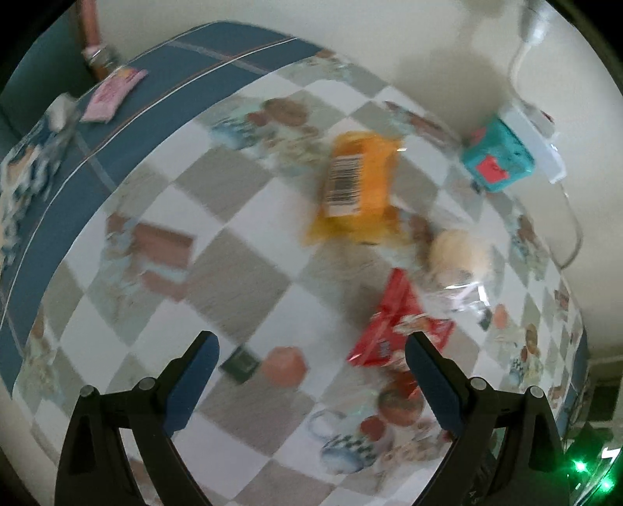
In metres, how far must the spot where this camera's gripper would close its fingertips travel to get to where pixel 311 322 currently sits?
0.040

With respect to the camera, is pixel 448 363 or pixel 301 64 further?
pixel 301 64

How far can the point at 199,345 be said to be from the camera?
0.292ft

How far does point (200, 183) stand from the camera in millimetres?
177

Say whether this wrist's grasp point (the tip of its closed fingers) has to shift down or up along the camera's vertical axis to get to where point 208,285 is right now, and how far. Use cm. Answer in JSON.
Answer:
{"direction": "up", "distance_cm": 2.1}

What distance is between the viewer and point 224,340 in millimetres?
154

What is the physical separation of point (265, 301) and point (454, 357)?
0.603 ft

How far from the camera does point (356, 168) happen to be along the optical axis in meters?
0.159

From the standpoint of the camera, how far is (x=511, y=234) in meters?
0.253

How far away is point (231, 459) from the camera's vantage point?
0.429 ft

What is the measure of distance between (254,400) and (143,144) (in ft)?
0.833

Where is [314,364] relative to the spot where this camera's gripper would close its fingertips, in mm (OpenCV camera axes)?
(3, 35, 33)

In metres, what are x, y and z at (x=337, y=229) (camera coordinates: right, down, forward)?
(0.021, -0.031, 0.189)

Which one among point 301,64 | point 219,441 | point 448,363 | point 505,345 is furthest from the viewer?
point 301,64

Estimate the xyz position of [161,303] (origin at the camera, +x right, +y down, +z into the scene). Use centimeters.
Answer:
(-10.9, 2.6, 15.0)

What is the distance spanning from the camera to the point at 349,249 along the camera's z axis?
0.624ft

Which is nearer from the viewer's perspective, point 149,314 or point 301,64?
point 149,314

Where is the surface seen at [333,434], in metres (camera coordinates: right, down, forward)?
(0.018, 0.130, 0.152)

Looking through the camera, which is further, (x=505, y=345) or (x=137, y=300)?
(x=505, y=345)

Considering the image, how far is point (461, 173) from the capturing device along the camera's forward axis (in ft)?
0.833

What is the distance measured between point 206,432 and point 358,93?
395 mm

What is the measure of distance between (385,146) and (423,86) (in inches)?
8.68

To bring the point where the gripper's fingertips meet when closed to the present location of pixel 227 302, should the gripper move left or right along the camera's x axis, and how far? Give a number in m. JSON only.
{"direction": "left", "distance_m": 0.059}

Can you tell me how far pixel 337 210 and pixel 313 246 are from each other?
3.8cm

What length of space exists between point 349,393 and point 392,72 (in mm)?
416

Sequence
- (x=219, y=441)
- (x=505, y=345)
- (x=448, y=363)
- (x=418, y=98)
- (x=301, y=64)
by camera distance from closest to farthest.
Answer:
(x=448, y=363) < (x=219, y=441) < (x=505, y=345) < (x=301, y=64) < (x=418, y=98)

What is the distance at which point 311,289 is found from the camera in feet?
0.578
